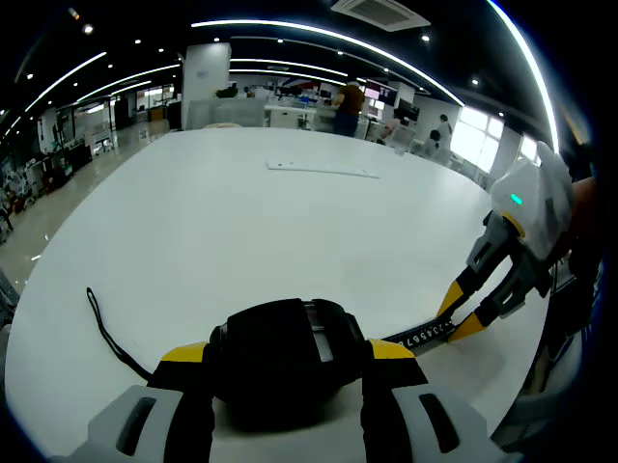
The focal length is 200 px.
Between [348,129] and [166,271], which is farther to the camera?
[348,129]

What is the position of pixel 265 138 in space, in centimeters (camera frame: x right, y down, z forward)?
(-11.7, -38.8, 67.1)

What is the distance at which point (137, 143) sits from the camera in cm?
316.6

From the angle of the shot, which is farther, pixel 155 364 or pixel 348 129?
pixel 348 129

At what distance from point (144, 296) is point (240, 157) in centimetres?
41.4

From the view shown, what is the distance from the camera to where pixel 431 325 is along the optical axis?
164mm

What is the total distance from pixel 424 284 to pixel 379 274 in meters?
0.07

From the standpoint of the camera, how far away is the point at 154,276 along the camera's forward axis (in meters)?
0.17

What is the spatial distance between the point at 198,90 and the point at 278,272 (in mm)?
5588

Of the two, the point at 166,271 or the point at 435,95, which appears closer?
the point at 166,271

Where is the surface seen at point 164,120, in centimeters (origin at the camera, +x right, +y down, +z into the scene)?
(-351.8, -331.9, 386.3)

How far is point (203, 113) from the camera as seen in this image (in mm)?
871

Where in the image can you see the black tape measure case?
[280, 367]

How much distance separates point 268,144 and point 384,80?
22.436 ft

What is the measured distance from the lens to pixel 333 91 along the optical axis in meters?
4.59

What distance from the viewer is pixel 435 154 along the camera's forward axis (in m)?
2.77

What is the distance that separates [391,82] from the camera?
441.9cm

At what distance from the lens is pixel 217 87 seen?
364.5 centimetres
